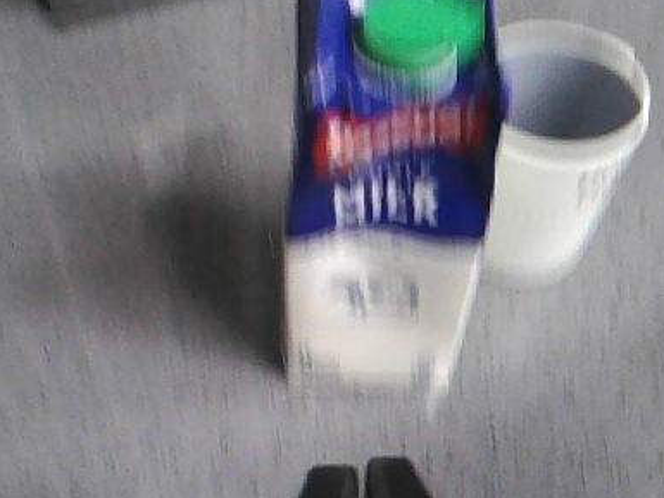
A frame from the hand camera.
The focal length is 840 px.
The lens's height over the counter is 34.2 centimetres.
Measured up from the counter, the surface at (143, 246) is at 0.0 centimetres.
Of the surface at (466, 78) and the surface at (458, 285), the surface at (458, 285) is lower.
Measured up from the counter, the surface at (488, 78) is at 17.7 centimetres.
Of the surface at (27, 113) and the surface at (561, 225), the surface at (561, 225) is higher.
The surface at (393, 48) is 18.4 centimetres above the counter.
